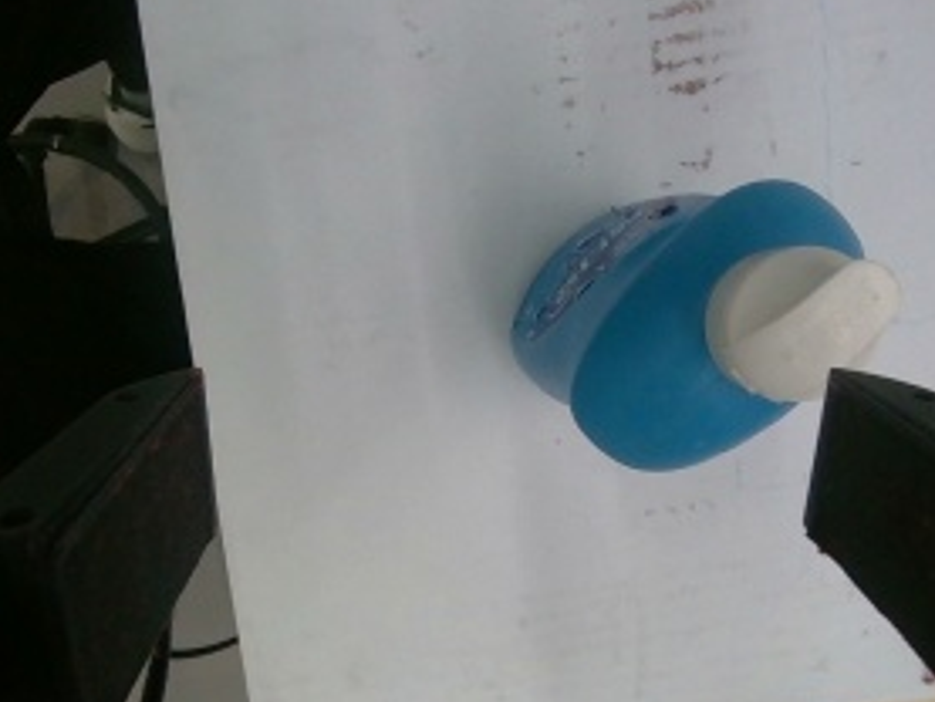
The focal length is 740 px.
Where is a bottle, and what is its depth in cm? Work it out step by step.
Location: (703, 302)
Opposite edges: (570, 409), (835, 211)
Apparent size = √((835 − 570)² + (409 − 211)²) = 331 px
Physical size ≈ 8.0 cm
Distance = focal length × physical size ÷ apparent size = 740 × 8.0 ÷ 331 = 17.9 cm
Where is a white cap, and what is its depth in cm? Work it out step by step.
Location: (801, 308)
Opposite edges: (773, 396), (822, 248)
Apparent size = √((822 − 773)² + (396 − 248)²) = 156 px
Physical size ≈ 3.1 cm
Distance = focal length × physical size ÷ apparent size = 740 × 3.1 ÷ 156 = 14.7 cm
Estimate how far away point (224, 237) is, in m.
0.333
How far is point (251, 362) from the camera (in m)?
0.341
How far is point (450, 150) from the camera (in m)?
0.329
